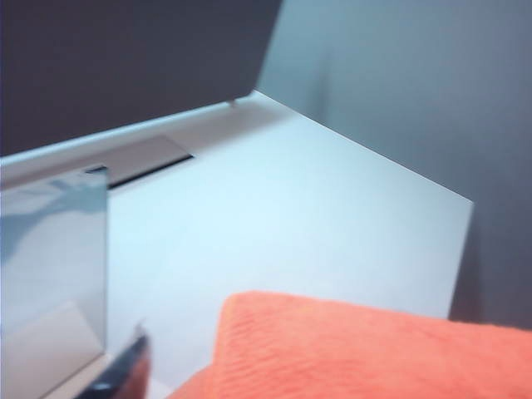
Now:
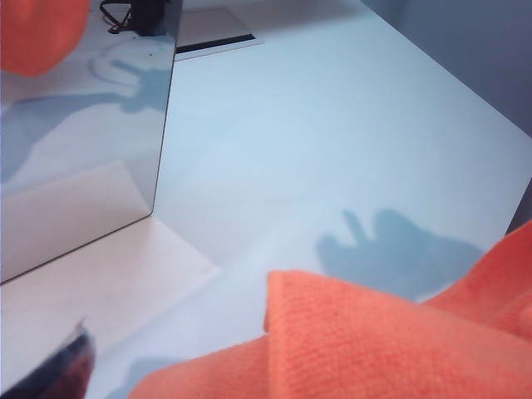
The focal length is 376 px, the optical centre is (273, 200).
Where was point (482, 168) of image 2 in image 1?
[418, 232]
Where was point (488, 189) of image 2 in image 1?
[428, 251]
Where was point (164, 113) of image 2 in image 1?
[104, 257]
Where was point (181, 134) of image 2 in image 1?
[130, 261]
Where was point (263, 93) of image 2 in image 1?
[206, 205]
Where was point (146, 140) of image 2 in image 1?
[90, 284]
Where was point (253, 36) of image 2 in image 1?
[192, 156]
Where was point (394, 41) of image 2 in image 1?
[319, 134]
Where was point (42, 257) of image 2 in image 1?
out of view
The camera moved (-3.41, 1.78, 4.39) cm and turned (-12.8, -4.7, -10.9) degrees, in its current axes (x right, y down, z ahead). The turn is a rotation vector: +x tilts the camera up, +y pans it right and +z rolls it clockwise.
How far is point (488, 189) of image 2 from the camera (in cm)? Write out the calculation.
Same point in image 1: (428, 251)
Lens distortion: small
Without the rotation = (428, 251) rotated by (12.8, 4.7, 10.9) degrees = (458, 199)
Disparity in x = 458 − 488 = -30 px
Pixels from centre = 458 − 273 = 185 px
Depth = (focal length × move right − pixels from centre × move ahead) ÷ disparity = (376 × (-3.41) − 185 × 4.39) ÷ (-30) = (-1282.16 − 812.15) ÷ (-30) = -2094.31 ÷ (-30) = 69.8 cm
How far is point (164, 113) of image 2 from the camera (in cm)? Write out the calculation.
Same point in image 1: (104, 257)
Lens distortion: small
Without the rotation = (104, 257) rotated by (12.8, 4.7, 10.9) degrees = (140, 143)
Disparity in y = 143 − 113 = 30 px
Pixels from centre = 143 − 200 = -57 px
Depth = (focal length × move down − pixels from centre × move ahead) ÷ disparity = (376 × 1.78 − (-57) × 4.39) ÷ 30 = (669.28 − (-250.23)) ÷ 30 = 919.51 ÷ 30 = 30.7 cm
